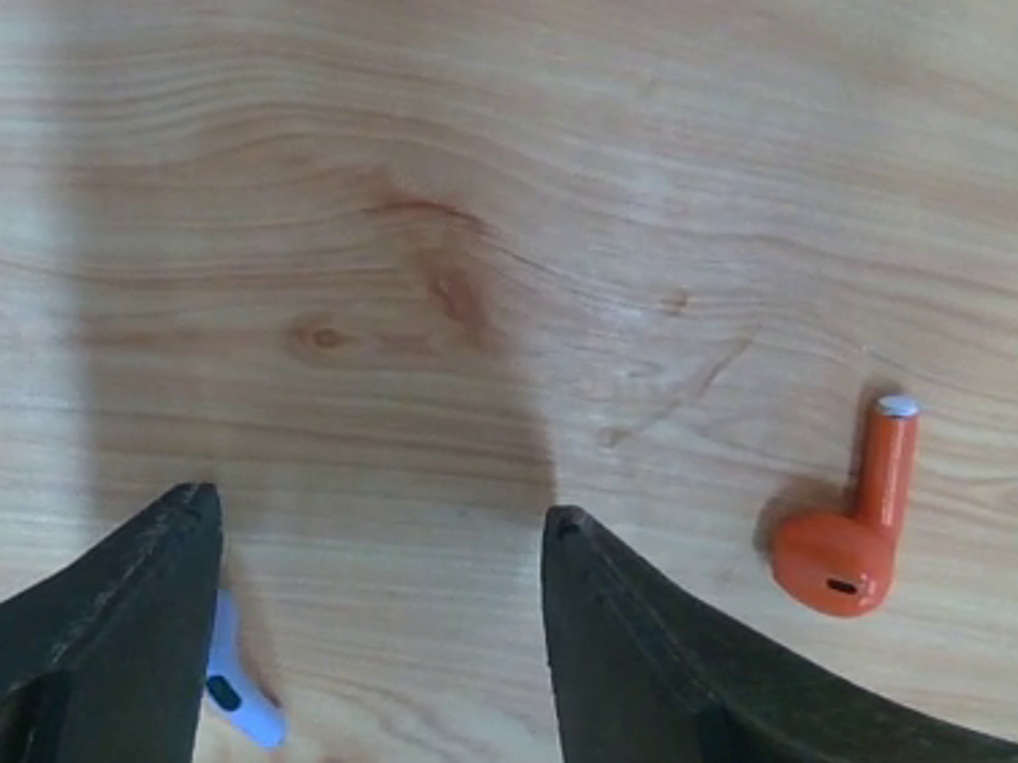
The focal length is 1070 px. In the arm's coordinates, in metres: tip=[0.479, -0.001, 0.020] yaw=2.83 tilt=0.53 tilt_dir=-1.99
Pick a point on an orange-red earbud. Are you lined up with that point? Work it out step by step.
Orange-red earbud: pixel (834, 560)
Going straight down, the gripper lands at: (371, 502)
Error right in the picture ≈ 0.066 m
Error up in the picture ≈ -0.005 m
Picture right, in the arm's axes = (cos(yaw), sin(yaw)) = (cos(2.83), sin(2.83)) = (-0.952, 0.307)
Picture up, in the arm's axes = (-sin(yaw), cos(yaw)) = (-0.307, -0.952)
Move = error right · picture right + error up · picture up = 0.066 · (-0.952, 0.307) + (-0.005) · (-0.307, -0.952) = (-0.061, 0.025) m
New position = tip + move = (0.479, -0.001) + (-0.061, 0.025) = (0.418, 0.024) m
Distance to move = √((-0.061)² + 0.025²) = 0.066 m
Lined up (within 0.02 m)? 0.066 ≥ 0.02, so no
